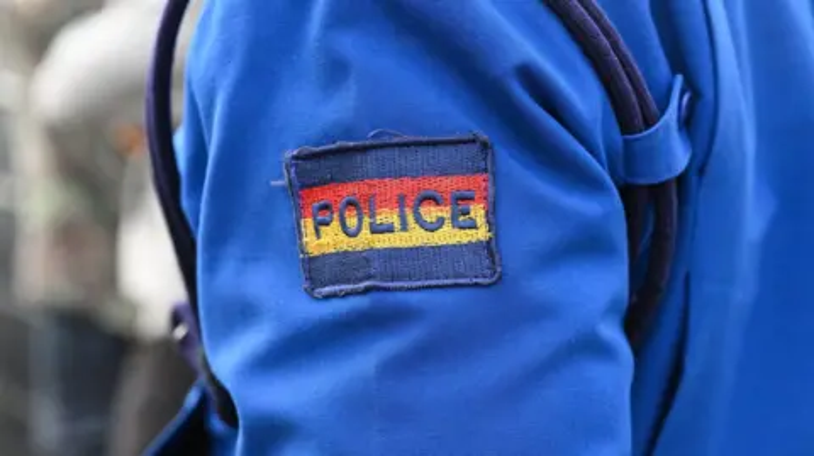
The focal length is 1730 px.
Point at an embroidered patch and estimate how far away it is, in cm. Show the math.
Pixel: (394, 214)
Edge pixels: (295, 217), (492, 212)
Span in the image = sqrt((492 - 295)^2 + (217 - 212)^2) = 197 px
Physical span ≈ 7.4 cm
Distance from the camera = focal length * physical span / span in the image = 1730 * 7.4 / 197 = 65.0 cm
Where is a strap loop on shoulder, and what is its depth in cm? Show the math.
Pixel: (660, 144)
Edge pixels: (638, 183), (687, 92)
Span in the image = sqrt((687 - 638)^2 + (183 - 92)^2) = 103 px
Physical span ≈ 4.1 cm
Distance from the camera = focal length * physical span / span in the image = 1730 * 4.1 / 103 = 68.9 cm
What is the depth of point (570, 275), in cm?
65.7
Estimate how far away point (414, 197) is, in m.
0.65
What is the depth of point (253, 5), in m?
0.68
